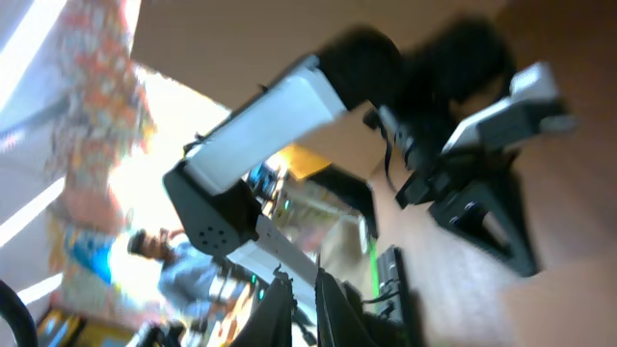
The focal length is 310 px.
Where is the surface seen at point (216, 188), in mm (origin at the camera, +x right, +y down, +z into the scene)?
(-102, 18, 356)

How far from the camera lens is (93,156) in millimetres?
2664

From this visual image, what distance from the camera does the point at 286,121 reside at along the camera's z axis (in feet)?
1.030

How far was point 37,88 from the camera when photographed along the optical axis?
2.395 m

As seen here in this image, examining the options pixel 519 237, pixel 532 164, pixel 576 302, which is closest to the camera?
pixel 519 237

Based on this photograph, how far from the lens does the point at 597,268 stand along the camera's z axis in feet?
1.070

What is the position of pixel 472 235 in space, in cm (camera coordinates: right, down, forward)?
(13.9, 5.2, 25.8)

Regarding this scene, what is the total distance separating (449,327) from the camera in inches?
18.30

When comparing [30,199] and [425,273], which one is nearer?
[425,273]

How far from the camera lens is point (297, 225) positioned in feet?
8.703

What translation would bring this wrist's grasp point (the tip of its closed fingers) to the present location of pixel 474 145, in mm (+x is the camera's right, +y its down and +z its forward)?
(136, -57, 154)

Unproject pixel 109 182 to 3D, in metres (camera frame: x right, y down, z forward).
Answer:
(-1.744, 0.088, 2.761)

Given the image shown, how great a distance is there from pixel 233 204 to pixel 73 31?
2638mm

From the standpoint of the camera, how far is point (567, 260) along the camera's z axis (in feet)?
1.162

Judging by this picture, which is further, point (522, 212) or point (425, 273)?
point (425, 273)

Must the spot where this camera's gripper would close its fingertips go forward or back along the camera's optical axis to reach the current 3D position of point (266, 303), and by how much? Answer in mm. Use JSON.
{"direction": "back", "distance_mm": 24}

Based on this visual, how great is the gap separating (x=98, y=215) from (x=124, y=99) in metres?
1.201

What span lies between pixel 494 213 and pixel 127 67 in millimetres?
2692

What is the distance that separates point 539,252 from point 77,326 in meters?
4.468

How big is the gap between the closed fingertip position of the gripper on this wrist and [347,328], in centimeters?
3.5

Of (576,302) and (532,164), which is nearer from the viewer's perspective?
(576,302)

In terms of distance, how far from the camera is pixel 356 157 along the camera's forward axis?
3.224 feet

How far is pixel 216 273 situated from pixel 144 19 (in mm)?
1522

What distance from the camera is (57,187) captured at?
109.63 inches

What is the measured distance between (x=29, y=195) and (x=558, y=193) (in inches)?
142.04

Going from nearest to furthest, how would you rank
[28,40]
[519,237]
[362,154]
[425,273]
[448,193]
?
[519,237] < [448,193] < [425,273] < [362,154] < [28,40]

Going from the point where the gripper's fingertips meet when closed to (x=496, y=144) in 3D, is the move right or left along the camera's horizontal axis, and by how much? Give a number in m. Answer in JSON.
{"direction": "right", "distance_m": 0.141}
